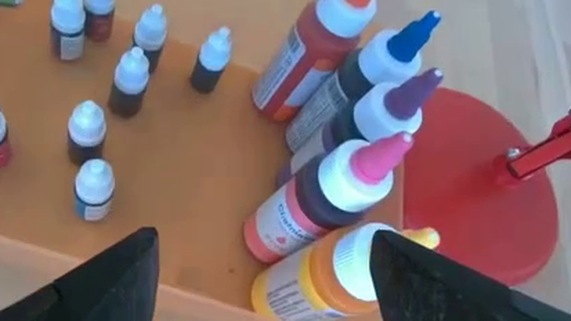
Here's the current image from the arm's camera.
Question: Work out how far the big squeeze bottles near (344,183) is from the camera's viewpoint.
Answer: 0.18 m.

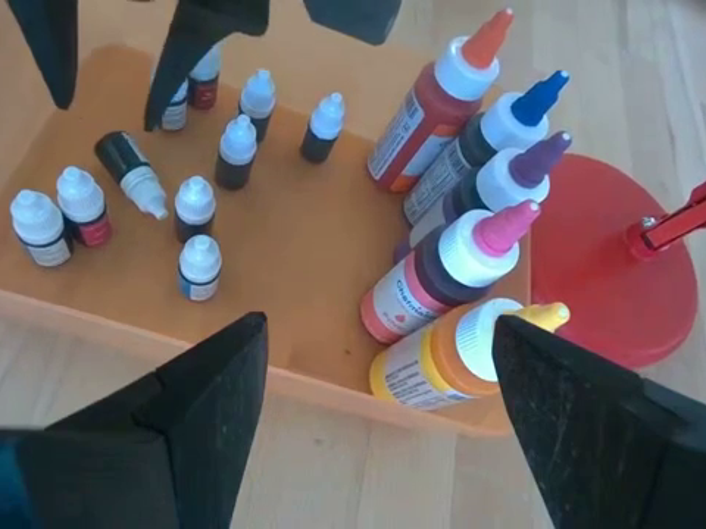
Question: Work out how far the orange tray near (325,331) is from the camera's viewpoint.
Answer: 0.25 m.

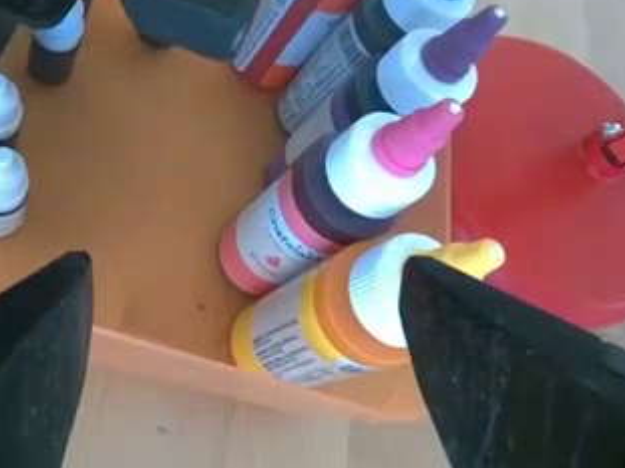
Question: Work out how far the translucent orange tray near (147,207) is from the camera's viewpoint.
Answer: 0.25 m.

